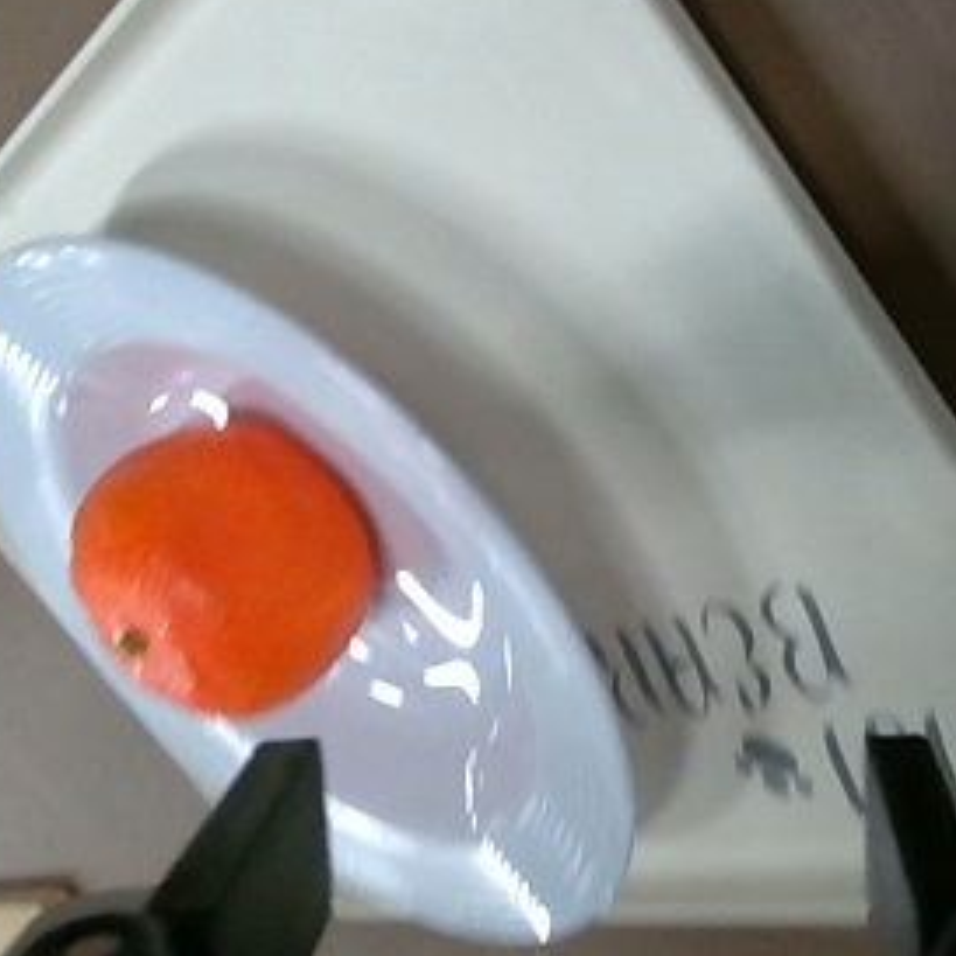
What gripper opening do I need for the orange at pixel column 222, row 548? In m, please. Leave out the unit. 0.065
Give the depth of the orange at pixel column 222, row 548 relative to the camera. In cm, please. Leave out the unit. 31.7
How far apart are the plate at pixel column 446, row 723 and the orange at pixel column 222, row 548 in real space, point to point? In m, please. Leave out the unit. 0.094
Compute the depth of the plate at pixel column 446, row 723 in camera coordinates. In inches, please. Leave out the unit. 14.8
